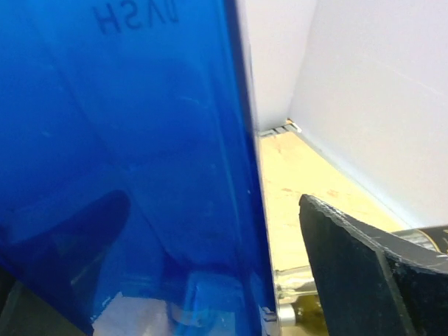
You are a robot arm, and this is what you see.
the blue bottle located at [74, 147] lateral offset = 1.0 inches to the left.
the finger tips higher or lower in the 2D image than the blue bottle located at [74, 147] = Lower.
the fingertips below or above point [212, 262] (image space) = Above.
